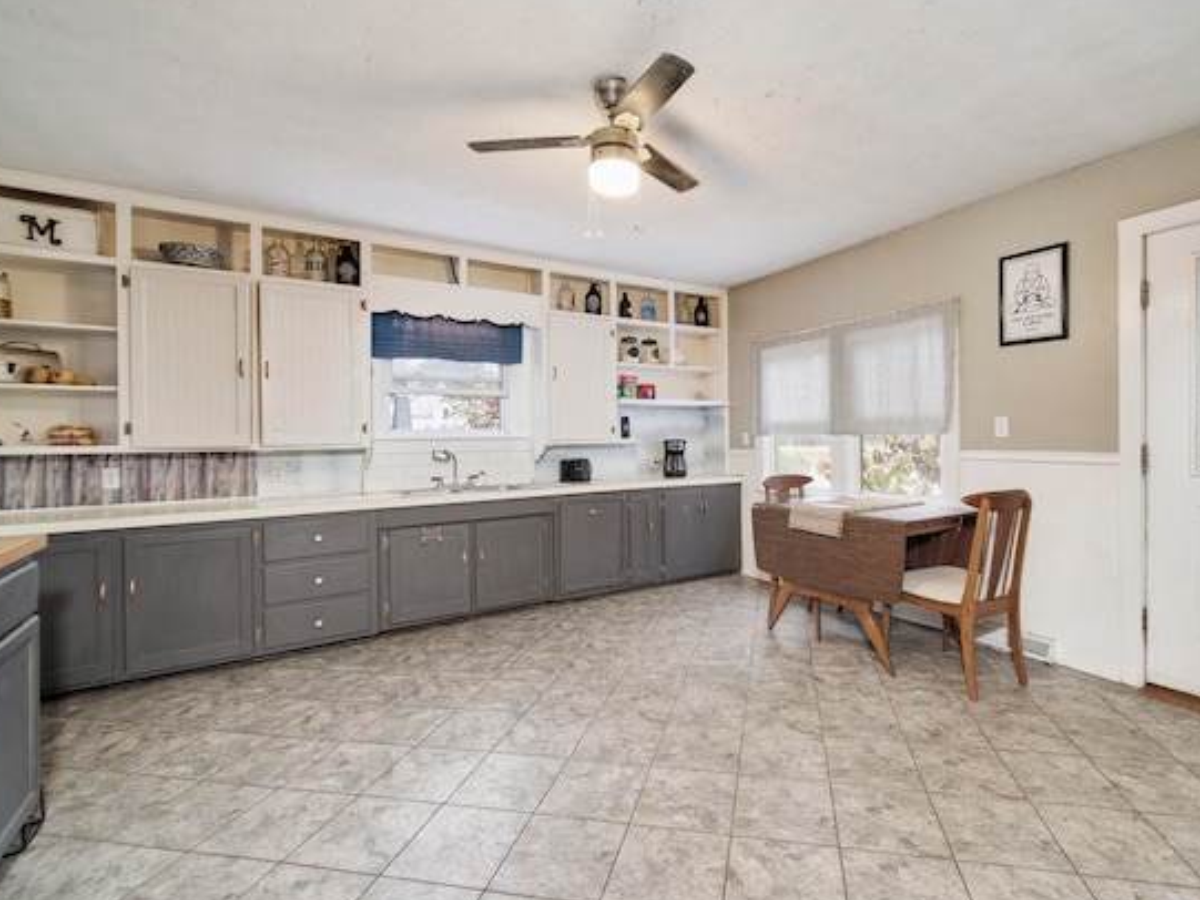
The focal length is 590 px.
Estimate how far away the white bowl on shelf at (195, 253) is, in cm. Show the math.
Edge pixels: (157, 250), (224, 258)
Real size ≈ 34.0 cm
Size in the image = sqrt((224 - 157)^2 + (258 - 250)^2) = 67 px
Depth = focal length * real size / size in the image = 590 * 34.0 / 67 = 299.4 cm
